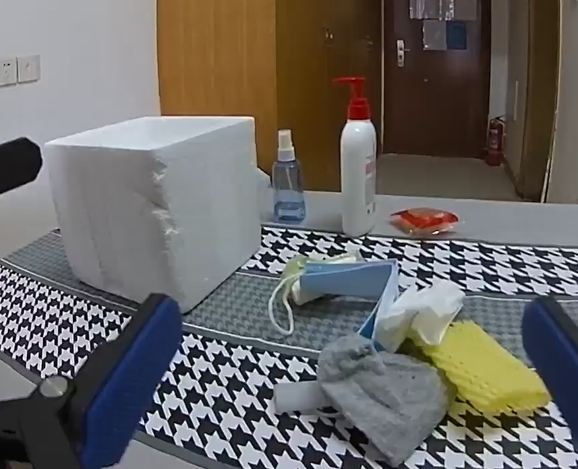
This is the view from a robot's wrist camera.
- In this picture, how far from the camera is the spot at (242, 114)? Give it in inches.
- 64.8 in
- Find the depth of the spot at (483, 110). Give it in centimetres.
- 346.8 cm
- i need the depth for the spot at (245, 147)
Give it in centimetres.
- 45.0 cm
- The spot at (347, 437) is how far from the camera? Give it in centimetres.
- 24.7 cm
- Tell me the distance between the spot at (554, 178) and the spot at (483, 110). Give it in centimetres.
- 192.2 cm
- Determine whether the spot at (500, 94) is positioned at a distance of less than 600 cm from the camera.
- yes
